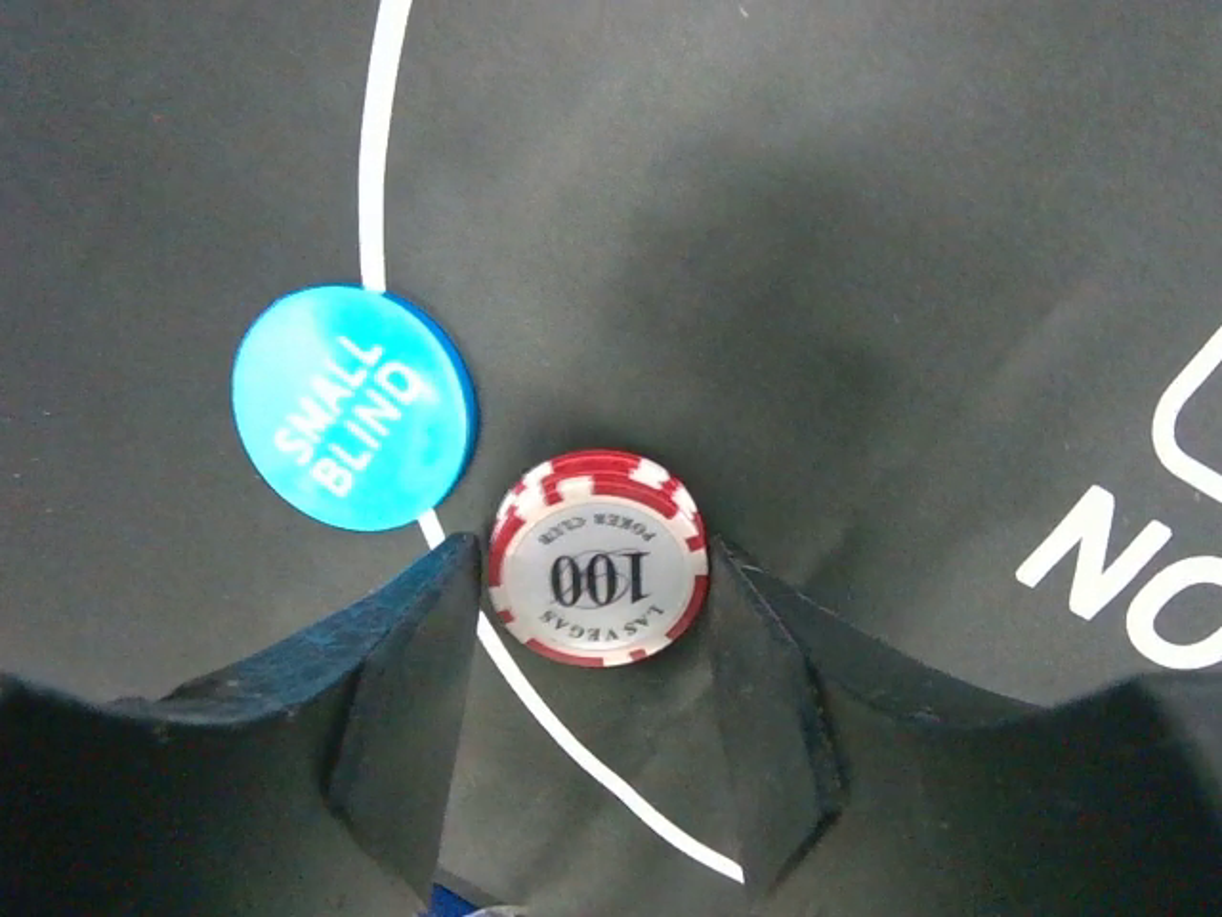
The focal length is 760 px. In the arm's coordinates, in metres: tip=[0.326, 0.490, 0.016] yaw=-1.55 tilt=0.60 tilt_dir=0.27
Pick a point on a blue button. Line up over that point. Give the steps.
Blue button: pixel (354, 396)
Where the gripper would land: (592, 550)
Gap right in the image ≈ -0.047 m
Gap up in the image ≈ 0.030 m
Image right, in the arm's axes = (cos(yaw), sin(yaw)) = (cos(-1.55), sin(-1.55)) = (0.021, -1.000)
Image up, in the arm's axes = (-sin(yaw), cos(yaw)) = (1.000, 0.021)
Move = gap right · image right + gap up · image up = -0.047 · (0.021, -1.000) + 0.030 · (1.000, 0.021) = (0.029, 0.048) m
New position = tip + move = (0.326, 0.490) + (0.029, 0.048) = (0.355, 0.538) m
Length of the move = √(0.029² + 0.048²) = 0.056 m
Lined up before moving (within 0.02 m)? 0.056 ≥ 0.02, so no
